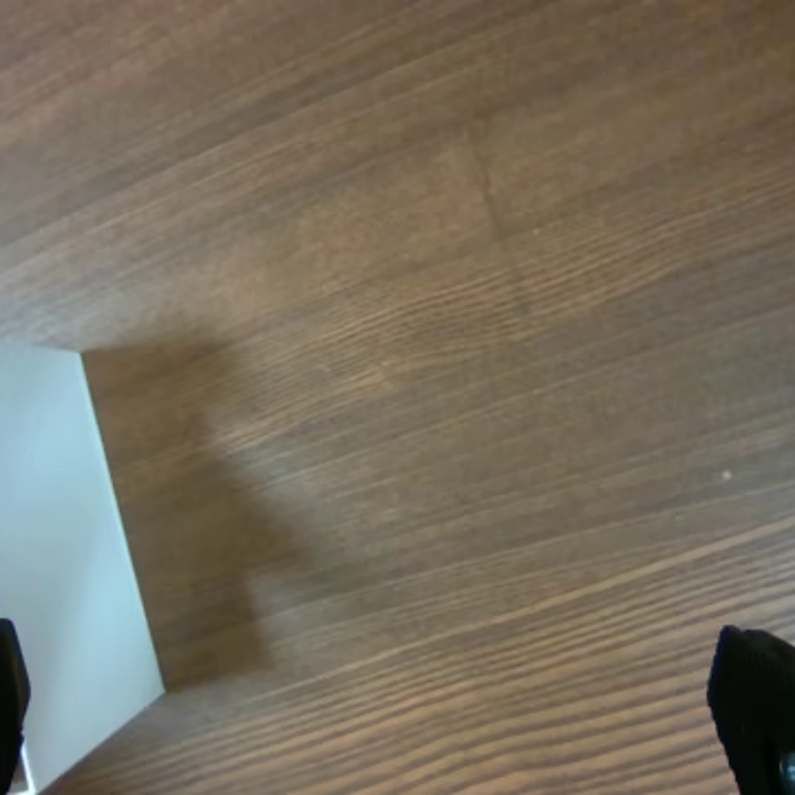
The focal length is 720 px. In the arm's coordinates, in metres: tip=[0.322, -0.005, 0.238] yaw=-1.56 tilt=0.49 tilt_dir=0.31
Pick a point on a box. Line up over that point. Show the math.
Box: pixel (7, 387)
Spot straight below the gripper: (469, 489)
Gap right in the picture ≈ -0.200 m
Gap up in the picture ≈ 0.045 m
Picture right, in the arm's axes = (cos(yaw), sin(yaw)) = (cos(-1.56), sin(-1.56)) = (0.011, -1.000)
Picture up, in the arm's axes = (-sin(yaw), cos(yaw)) = (1.000, 0.011)
Move = gap right * picture right + gap up * picture up = -0.200 * (0.011, -1.000) + 0.045 * (1.000, 0.011) = (0.043, 0.200) m
Target = tip + move = (0.322, -0.005) + (0.043, 0.200) = (0.365, 0.195) m
Distance to move = sqrt(0.043^2 + 0.200^2) = 0.205 m
Lined up to begin with (within 0.02 m)? 0.205 >= 0.02, so no
